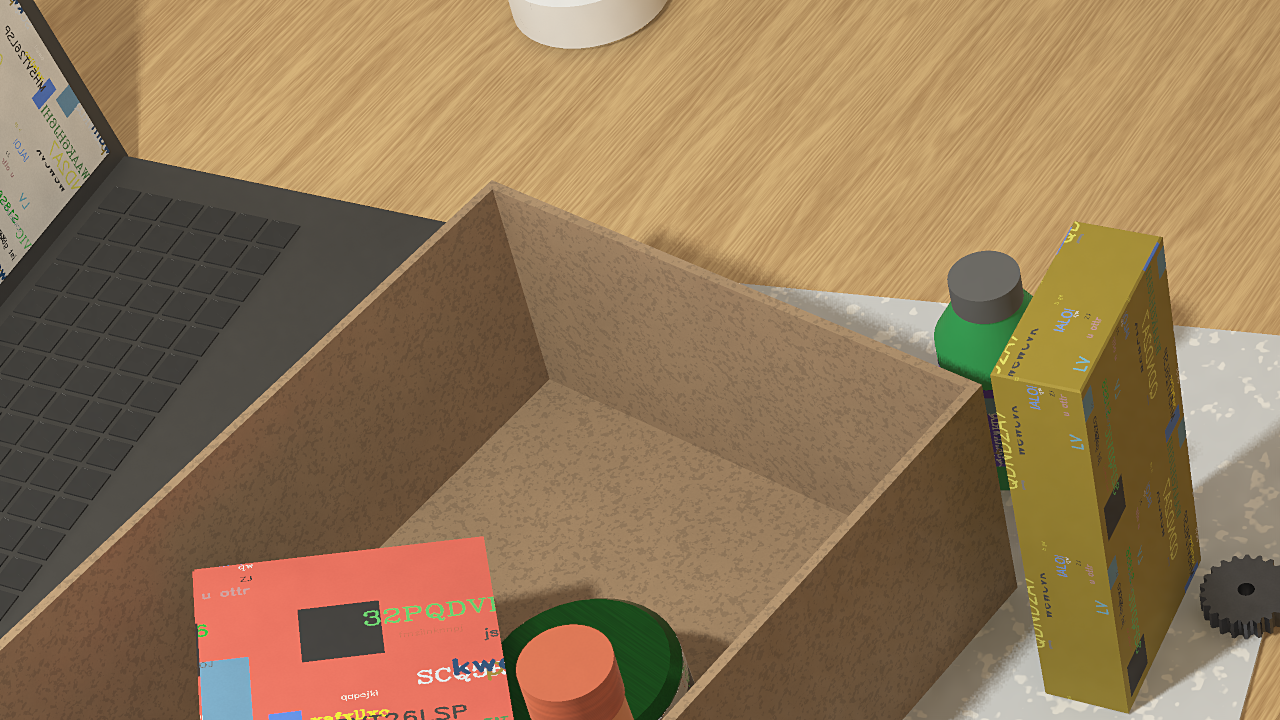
distance the gear seen at [1242, 596] to the box seen at [1099, 463]:
0.14 m
range the spot at pixel [1063, 244] to the spot at pixel [778, 700]:
0.20 m
the gear seen at [1242, 596] range from camera:
1.37 m
